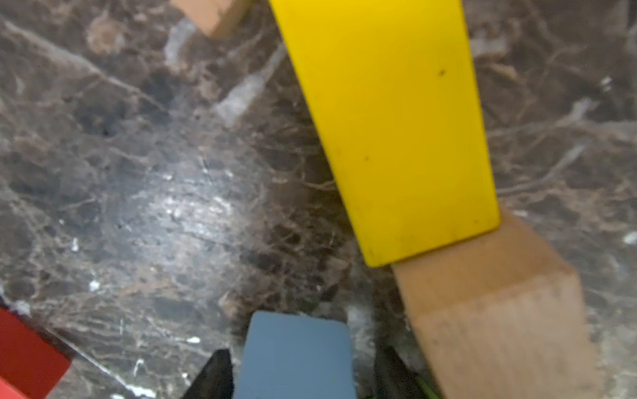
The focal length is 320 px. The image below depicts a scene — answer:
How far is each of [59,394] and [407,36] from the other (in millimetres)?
159

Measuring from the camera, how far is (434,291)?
0.07m

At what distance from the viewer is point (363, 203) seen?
0.222 feet

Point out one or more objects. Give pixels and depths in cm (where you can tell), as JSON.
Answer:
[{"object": "small blue block", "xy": [293, 373]}, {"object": "yellow bar", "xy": [381, 89], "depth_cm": 5.8}]

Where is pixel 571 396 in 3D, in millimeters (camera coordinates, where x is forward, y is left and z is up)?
(70, -52, -38)

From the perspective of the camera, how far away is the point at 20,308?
9.9 centimetres

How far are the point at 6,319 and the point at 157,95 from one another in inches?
3.47

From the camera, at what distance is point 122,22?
65 mm

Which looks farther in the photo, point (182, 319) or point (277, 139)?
point (182, 319)

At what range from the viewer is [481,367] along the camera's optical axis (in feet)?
0.22

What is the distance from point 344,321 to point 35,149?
97 millimetres

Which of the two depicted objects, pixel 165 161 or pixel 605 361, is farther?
pixel 605 361

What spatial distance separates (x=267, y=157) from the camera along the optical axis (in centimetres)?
7.8

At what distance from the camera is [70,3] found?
6.4cm

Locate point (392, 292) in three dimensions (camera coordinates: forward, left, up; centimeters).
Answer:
(9.7, -2.2, -2.6)

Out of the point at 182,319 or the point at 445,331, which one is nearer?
the point at 445,331

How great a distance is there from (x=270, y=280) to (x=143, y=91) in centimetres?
5.8

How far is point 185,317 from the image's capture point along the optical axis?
0.10 m
